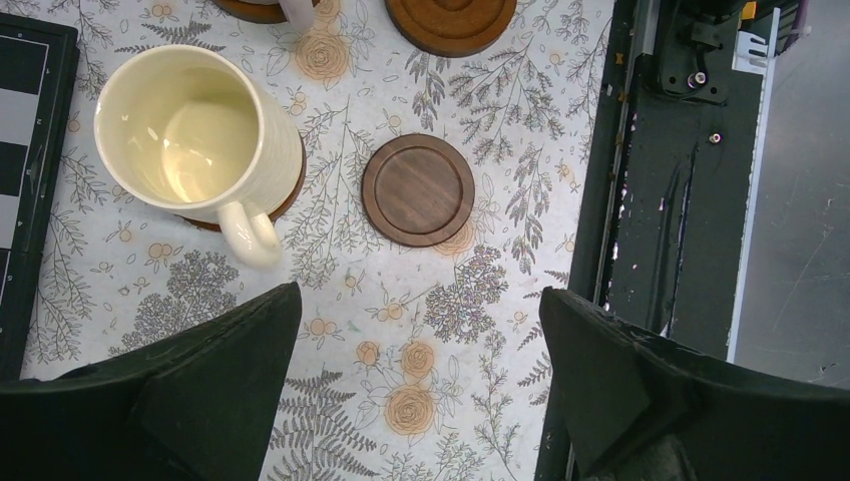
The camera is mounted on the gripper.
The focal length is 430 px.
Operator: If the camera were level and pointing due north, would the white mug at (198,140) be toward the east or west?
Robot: west
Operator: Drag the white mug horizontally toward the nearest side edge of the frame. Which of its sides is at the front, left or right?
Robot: left
